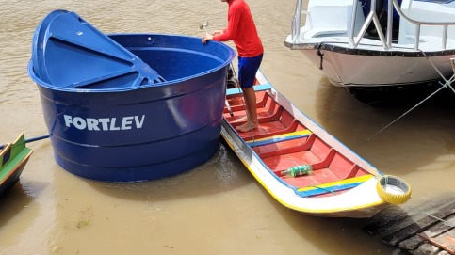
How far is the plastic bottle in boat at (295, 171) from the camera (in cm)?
573.0
